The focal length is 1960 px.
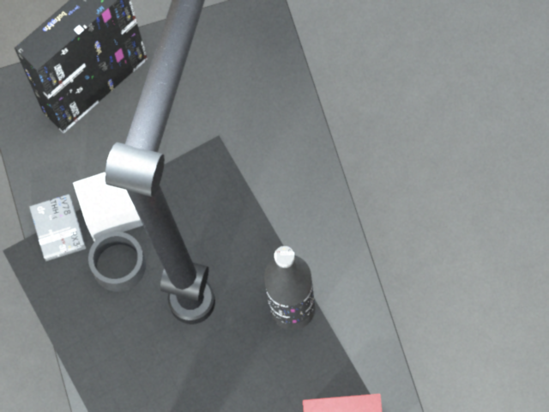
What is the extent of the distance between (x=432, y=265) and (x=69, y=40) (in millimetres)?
1277

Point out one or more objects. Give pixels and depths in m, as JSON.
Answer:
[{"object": "box", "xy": [105, 207], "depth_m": 3.300}]

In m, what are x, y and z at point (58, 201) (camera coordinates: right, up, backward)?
(-0.371, 0.008, -3.381)

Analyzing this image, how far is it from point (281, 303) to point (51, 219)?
1.525 feet

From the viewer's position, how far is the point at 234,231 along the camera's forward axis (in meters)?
3.37

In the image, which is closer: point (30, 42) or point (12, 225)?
point (30, 42)

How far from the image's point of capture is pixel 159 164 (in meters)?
2.61

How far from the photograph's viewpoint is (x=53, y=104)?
3.33 m

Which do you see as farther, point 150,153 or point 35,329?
point 35,329

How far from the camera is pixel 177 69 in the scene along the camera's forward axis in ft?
8.89

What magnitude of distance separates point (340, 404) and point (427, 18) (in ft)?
4.67

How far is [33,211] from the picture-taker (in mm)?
3377

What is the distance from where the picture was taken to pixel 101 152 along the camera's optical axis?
3.44 metres

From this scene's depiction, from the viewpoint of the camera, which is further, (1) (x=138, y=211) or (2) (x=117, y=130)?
(2) (x=117, y=130)

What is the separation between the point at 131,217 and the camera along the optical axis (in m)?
3.33

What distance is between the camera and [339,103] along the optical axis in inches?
170.79

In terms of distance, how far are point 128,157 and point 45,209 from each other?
81.2 centimetres

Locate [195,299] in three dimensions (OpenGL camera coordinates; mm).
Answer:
(-129, -153, -3191)
